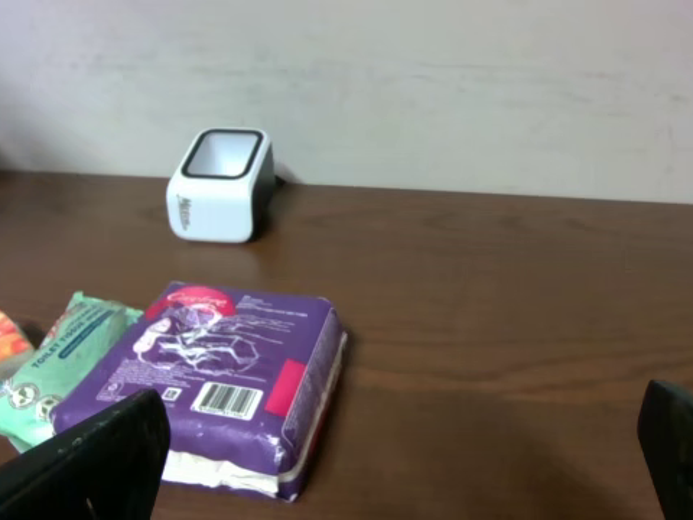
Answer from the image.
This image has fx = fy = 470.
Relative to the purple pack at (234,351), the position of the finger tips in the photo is lower.
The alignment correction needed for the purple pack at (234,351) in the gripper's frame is 9.1 cm to the left and 8.6 cm down.
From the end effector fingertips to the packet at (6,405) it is 26.9 cm.
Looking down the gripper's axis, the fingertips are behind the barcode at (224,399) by 11.1 cm.
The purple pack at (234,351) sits 19.1 cm from the gripper's fingertips.
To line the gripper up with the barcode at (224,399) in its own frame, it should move 8.7 cm to the left and 9.1 cm down.
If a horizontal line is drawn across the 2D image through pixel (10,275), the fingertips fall below it.
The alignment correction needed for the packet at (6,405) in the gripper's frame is 21.3 cm to the left and 10.7 cm down.
